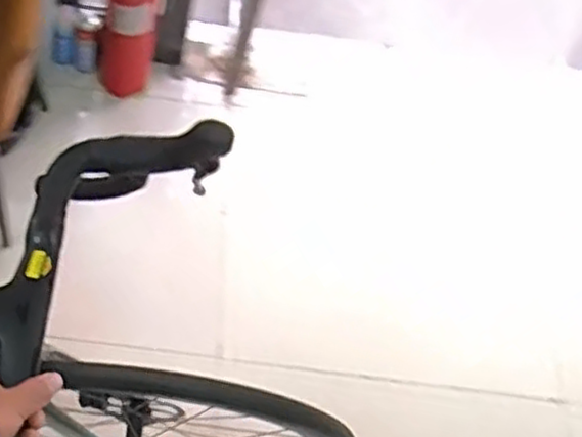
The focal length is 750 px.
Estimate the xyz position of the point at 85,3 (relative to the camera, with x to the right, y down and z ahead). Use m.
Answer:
(-0.491, -0.515, 1.761)

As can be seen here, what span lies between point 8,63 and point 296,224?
832 millimetres

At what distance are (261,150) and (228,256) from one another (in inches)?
12.69

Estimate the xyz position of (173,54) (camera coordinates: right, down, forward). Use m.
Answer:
(-0.305, -0.421, 1.931)

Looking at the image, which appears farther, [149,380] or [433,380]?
[433,380]

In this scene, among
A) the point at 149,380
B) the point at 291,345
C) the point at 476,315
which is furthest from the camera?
the point at 476,315

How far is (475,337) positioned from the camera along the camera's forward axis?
182.2 centimetres

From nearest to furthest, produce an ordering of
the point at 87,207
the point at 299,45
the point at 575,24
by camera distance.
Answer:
the point at 87,207 < the point at 299,45 < the point at 575,24

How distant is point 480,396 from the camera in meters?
1.751

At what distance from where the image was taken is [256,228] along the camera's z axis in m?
1.783

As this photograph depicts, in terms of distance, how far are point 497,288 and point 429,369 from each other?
10.99 inches

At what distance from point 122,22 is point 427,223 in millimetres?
876

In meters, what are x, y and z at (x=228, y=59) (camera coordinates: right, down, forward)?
(-0.168, -0.411, 1.981)

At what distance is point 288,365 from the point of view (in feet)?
5.400

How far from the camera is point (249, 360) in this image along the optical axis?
1610 millimetres

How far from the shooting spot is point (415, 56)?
2.177 meters

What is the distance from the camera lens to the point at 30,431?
0.627 m

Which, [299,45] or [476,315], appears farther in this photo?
[299,45]

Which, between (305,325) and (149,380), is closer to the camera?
(149,380)

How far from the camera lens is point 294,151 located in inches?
76.03

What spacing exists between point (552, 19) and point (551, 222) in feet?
2.192

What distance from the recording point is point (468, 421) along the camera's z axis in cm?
171.0

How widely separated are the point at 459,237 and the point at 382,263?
7.85 inches
